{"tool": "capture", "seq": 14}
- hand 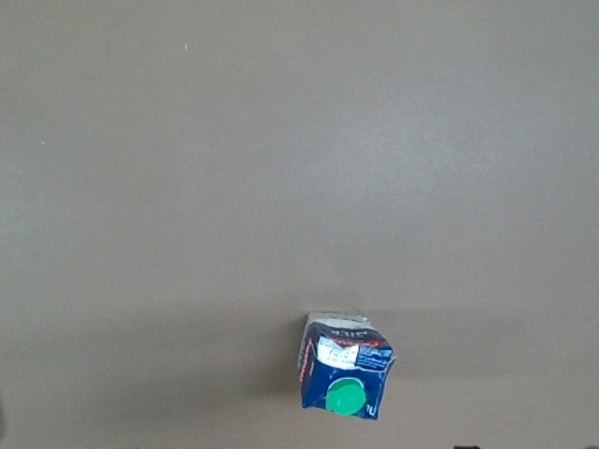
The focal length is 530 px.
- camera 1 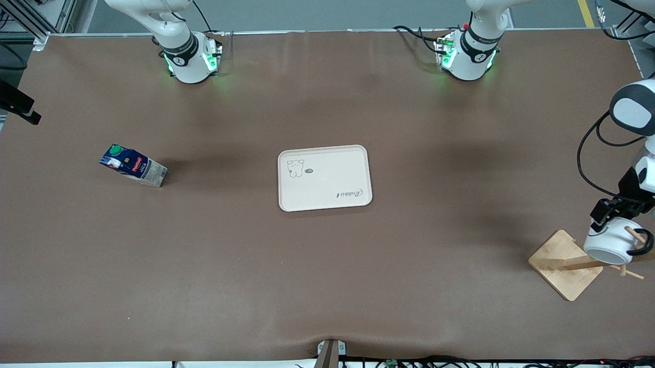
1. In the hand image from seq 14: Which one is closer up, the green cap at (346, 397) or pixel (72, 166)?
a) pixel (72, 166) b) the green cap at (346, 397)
b
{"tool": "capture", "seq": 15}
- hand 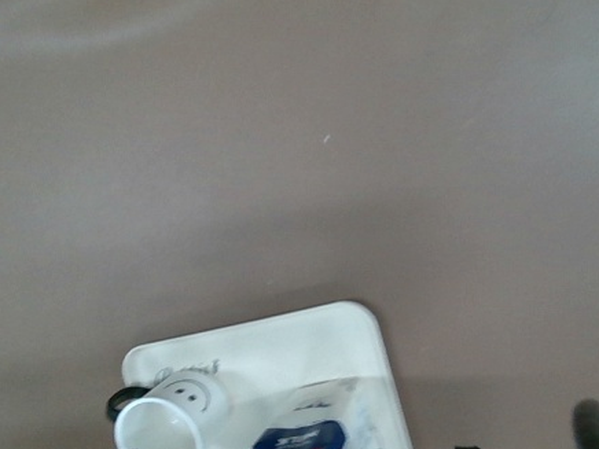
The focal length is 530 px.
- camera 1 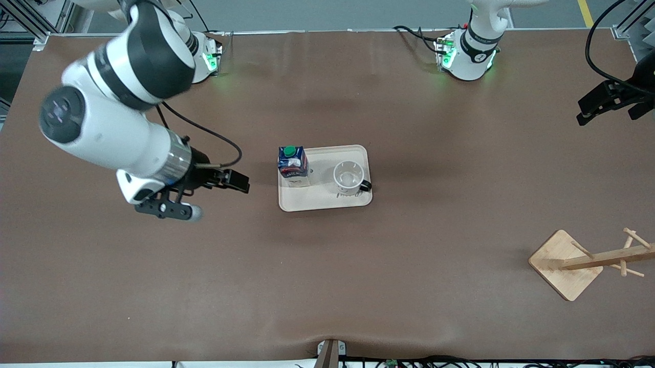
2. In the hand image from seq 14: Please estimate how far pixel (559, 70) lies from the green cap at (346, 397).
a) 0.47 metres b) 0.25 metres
a
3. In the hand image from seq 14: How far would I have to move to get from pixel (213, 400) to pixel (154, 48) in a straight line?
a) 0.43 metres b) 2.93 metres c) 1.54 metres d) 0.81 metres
a
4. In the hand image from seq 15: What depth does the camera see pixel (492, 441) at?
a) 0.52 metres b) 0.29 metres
a
